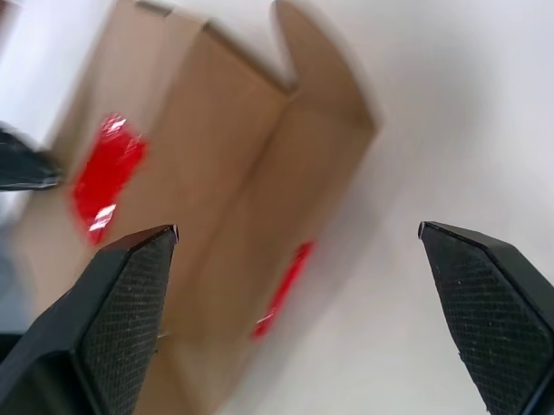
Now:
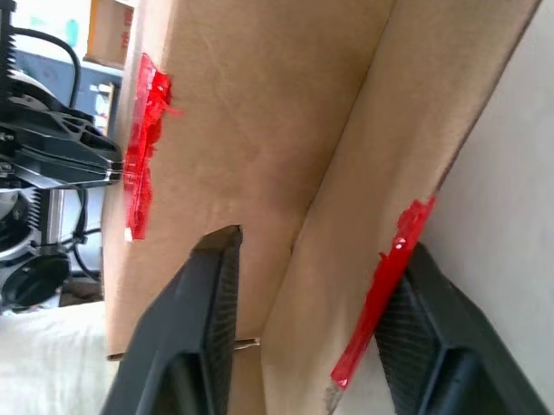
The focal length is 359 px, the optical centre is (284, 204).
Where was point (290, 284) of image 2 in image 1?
[203, 290]
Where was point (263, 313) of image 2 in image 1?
[177, 313]
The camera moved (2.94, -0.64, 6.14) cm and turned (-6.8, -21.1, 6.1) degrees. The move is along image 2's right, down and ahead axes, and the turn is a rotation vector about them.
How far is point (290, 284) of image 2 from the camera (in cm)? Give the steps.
In image 1: (203, 290)
Lens distortion: small
With the camera's turn undone = (203, 290) rotated by (6.8, 21.1, -6.1) degrees = (344, 246)
Parallax in x = 344 − 290 = 54 px
Pixels from centre = 344 − 284 = 60 px
Depth = (focal length × move right − pixels from centre × move ahead) ÷ parallax = (359 × 2.94 − 60 × 6.14) ÷ 54 = (1055.46 − 368.4) ÷ 54 = 687.06 ÷ 54 = 12.7 cm
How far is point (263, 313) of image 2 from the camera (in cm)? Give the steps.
In image 1: (177, 313)
Lens distortion: small
With the camera's turn undone = (177, 313) rotated by (6.8, 21.1, -6.1) degrees = (322, 268)
Parallax in x = 322 − 263 = 59 px
Pixels from centre = 322 − 284 = 38 px
Depth = (focal length × move right − pixels from centre × move ahead) ÷ parallax = (359 × 2.94 − 38 × 6.14) ÷ 59 = (1055.46 − 233.32) ÷ 59 = 822.14 ÷ 59 = 13.9 cm
